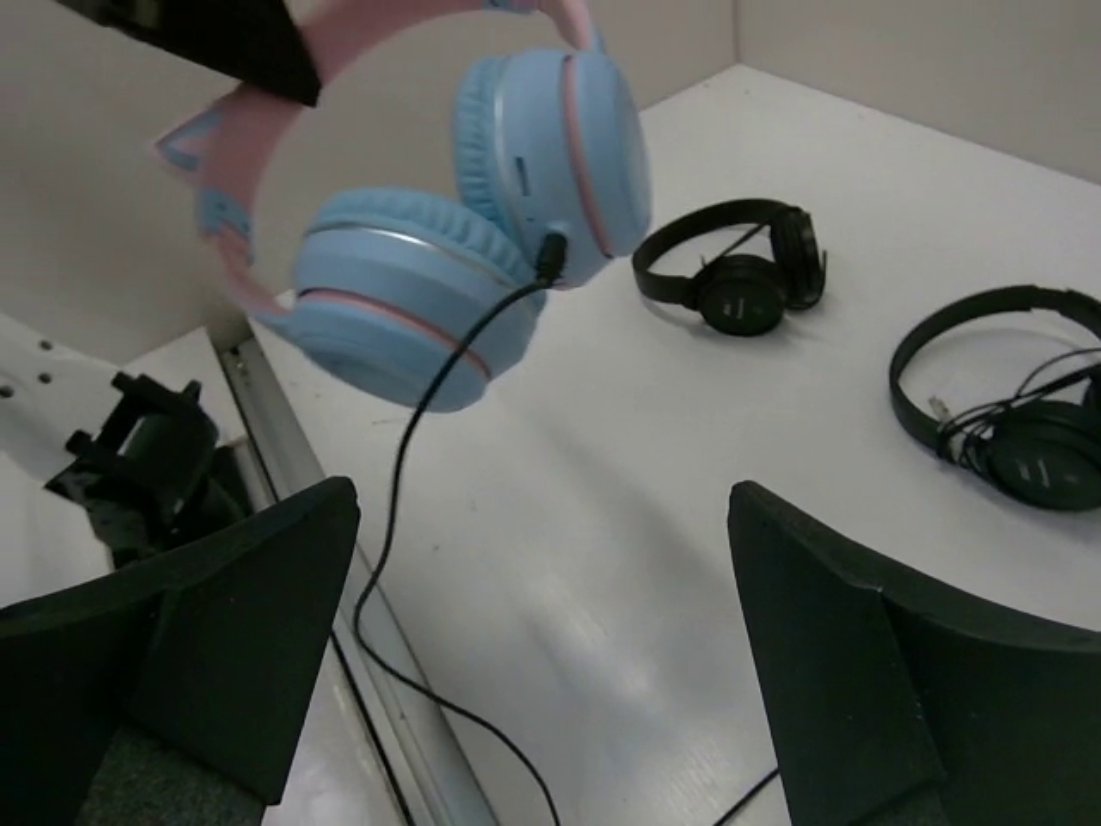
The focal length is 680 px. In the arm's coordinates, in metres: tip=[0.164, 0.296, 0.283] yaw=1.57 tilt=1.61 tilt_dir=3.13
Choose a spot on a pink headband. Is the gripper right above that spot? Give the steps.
Pink headband: pixel (224, 147)
Going straight down, the gripper lands at: (662, 796)
Error right in the image ≈ -0.142 m
Error up in the image ≈ 0.191 m
Image right, in the arm's axes = (cos(yaw), sin(yaw)) = (cos(1.57), sin(1.57)) = (0.001, 1.000)
Image up, in the arm's axes = (-sin(yaw), cos(yaw)) = (-1.000, 0.001)
Move = error right × image right + error up × image up = -0.142 × (0.001, 1.000) + 0.191 × (-1.000, 0.001) = (-0.191, -0.142) m
Goal = tip + move = (0.164, 0.296) + (-0.191, -0.142) = (-0.027, 0.154) m
Distance to move = √((-0.191)² + (-0.142)²) = 0.238 m
Lined up (within 0.02 m)? 0.238 ≥ 0.02, so no
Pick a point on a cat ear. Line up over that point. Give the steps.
Cat ear: pixel (181, 147)
Going straight down, the gripper lands at: (662, 796)
Error right in the image ≈ -0.158 m
Error up in the image ≈ 0.188 m
Image right, in the arm's axes = (cos(yaw), sin(yaw)) = (cos(1.57), sin(1.57)) = (0.001, 1.000)
Image up, in the arm's axes = (-sin(yaw), cos(yaw)) = (-1.000, 0.001)
Move = error right × image right + error up × image up = -0.158 × (0.001, 1.000) + 0.188 × (-1.000, 0.001) = (-0.188, -0.158) m
Goal = tip + move = (0.164, 0.296) + (-0.188, -0.158) = (-0.024, 0.138) m
Distance to move = √((-0.188)² + (-0.158)²) = 0.246 m
Lined up before moving (within 0.02 m)? 0.246 ≥ 0.02, so no
